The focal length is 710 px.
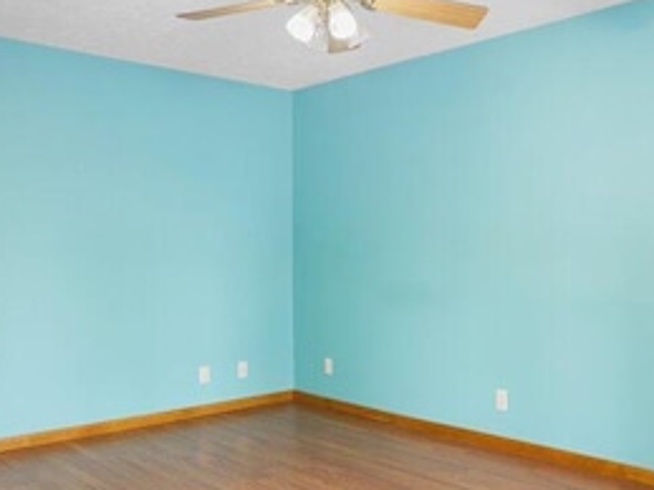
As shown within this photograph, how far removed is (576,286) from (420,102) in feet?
5.54

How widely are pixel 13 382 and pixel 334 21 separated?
317cm

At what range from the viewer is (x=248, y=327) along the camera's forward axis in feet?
18.2

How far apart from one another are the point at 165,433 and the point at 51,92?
229 cm

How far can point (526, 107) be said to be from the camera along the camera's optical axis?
4040 mm

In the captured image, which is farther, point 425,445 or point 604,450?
point 425,445

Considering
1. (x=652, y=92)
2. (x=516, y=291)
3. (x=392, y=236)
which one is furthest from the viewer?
(x=392, y=236)

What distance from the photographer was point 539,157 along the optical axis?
3.97m

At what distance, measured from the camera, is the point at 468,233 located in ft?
14.4

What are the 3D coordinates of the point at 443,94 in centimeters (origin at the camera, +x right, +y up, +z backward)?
(77, 97, -456)

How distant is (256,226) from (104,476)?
2233 mm

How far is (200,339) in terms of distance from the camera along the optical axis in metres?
5.30

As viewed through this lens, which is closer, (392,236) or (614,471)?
(614,471)

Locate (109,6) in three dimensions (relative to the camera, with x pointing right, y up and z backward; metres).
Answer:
(-1.09, 1.23, -3.85)

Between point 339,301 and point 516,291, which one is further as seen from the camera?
point 339,301

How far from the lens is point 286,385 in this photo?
18.9ft

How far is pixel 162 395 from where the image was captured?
16.8 feet

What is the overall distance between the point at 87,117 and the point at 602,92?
321cm

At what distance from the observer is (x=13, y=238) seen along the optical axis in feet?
15.0

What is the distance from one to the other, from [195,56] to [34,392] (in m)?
2.35

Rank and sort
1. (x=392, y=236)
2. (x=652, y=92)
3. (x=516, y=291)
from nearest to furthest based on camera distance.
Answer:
(x=652, y=92) → (x=516, y=291) → (x=392, y=236)

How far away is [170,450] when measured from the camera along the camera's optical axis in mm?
4399

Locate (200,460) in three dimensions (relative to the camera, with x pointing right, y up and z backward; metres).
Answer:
(-0.69, -1.23, -4.16)
